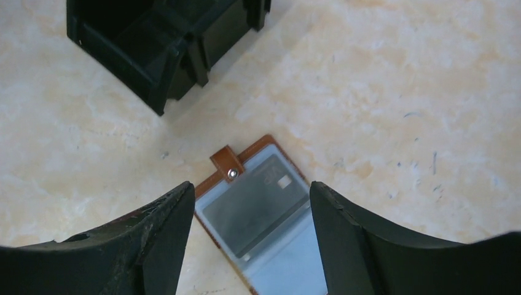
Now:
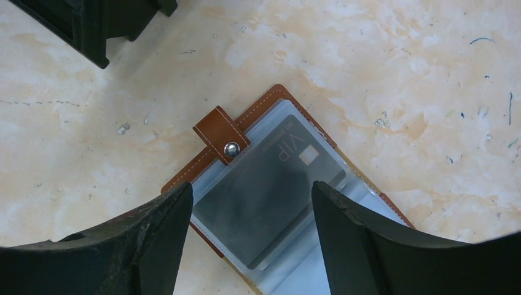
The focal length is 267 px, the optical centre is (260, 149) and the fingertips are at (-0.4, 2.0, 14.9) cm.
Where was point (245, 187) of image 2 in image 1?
[239, 200]
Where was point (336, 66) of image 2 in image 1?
[309, 125]
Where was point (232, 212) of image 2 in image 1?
[229, 216]
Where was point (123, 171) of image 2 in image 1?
[160, 183]
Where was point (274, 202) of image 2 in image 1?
[258, 212]
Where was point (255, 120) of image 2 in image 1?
[251, 156]
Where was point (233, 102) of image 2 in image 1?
[238, 143]
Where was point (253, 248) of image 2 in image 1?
[240, 243]
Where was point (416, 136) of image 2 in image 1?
[364, 177]
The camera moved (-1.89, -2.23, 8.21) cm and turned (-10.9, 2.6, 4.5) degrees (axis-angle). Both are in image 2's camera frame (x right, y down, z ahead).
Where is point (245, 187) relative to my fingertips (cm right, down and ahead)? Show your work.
Same point in image 1: (239, 200)
Lens distortion: small
Corrected for the turn = (239, 200) rotated by (10.9, -2.6, -4.5) degrees = (229, 151)
Disparity in y = 151 - 187 = -36 px
Pixels from centre = 151 - 149 = 2 px
Depth = (focal length * move down - pixels from centre * move ahead) / disparity = (267 * (-2.23) - 2 * 8.21) / (-36) = (-595.41 - 16.42) / (-36) = -611.83 / (-36) = 17.0 cm
Right of the camera = (x - centre x) * depth / focal length = (245 - 260) * 17.0 / 267 = -1.0 cm
Down from the camera = (y - centre y) * depth / focal length = (187 - 149) * 17.0 / 267 = 2.4 cm
From the fingertips = (right, down, depth) - fingertips = (-1.0, 2.4, 17.0) - (-0.4, 2.0, 14.9) = (-0.6, 0.4, 2.1) cm
Between the fingers? no
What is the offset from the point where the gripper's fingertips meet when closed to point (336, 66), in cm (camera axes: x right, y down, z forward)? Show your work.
Same point in image 1: (309, 125)
Lens distortion: small
Corrected for the turn = (309, 125) rotated by (10.9, -2.6, -4.5) degrees = (294, 69)
Disparity in x = 294 - 336 = -42 px
Pixels from centre = 294 - 260 = 34 px
Depth = (focal length * move right - pixels from centre * move ahead) / disparity = (267 * (-1.89) - 34 * 8.21) / (-42) = (-504.63 - 279.14) / (-42) = -783.77 / (-42) = 18.7 cm
Right of the camera = (x - centre x) * depth / focal length = (336 - 260) * 18.7 / 267 = 5.3 cm
Down from the camera = (y - centre y) * depth / focal length = (66 - 149) * 18.7 / 267 = -5.8 cm
From the fingertips = (right, down, depth) - fingertips = (5.3, -5.8, 18.7) - (-0.4, 2.0, 14.9) = (5.7, -7.8, 3.8) cm
Between the fingers? no
